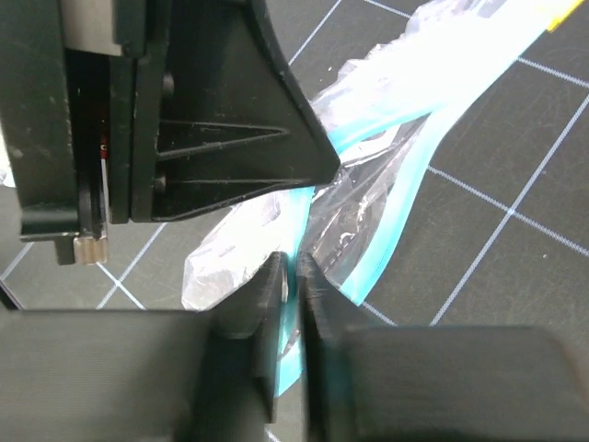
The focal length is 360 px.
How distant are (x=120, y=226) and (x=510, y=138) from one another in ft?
1.048

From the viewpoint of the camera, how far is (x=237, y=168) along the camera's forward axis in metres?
0.121

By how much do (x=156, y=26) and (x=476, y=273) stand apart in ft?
0.760

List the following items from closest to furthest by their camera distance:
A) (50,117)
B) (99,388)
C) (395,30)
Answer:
(99,388)
(50,117)
(395,30)

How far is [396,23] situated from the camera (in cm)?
30.0

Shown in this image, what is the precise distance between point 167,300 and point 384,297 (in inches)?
6.54

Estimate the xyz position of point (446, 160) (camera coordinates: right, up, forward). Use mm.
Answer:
(109, 43, 259)

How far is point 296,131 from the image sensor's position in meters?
0.121

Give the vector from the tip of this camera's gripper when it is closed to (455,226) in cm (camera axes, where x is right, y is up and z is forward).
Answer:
(11.2, 1.4, 9.6)

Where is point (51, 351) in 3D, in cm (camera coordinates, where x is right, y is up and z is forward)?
(-2.2, -1.2, 3.2)

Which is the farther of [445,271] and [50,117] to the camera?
[445,271]

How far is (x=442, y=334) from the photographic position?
34 mm

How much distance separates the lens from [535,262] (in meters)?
0.228

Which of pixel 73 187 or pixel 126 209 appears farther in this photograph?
pixel 126 209

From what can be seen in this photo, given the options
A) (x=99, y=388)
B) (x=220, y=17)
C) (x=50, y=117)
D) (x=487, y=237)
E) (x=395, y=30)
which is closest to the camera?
(x=99, y=388)

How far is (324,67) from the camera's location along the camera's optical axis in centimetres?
30.6

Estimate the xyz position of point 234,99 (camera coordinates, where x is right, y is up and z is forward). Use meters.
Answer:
(-0.018, 0.034, 0.103)

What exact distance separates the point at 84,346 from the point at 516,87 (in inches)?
12.23

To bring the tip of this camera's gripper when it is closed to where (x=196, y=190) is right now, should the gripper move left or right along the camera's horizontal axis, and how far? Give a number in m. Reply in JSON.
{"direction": "left", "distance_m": 0.029}

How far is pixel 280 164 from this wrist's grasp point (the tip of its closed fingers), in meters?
0.043

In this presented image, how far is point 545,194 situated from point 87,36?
268 mm

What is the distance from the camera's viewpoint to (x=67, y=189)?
7.5 cm

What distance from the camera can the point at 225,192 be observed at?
4.78 inches

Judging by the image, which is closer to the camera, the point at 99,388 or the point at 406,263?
the point at 99,388

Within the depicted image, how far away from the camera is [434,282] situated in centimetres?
24.0

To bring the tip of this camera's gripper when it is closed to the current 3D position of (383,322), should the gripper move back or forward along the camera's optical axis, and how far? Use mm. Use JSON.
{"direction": "forward", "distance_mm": 91}

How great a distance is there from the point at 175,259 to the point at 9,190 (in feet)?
0.694
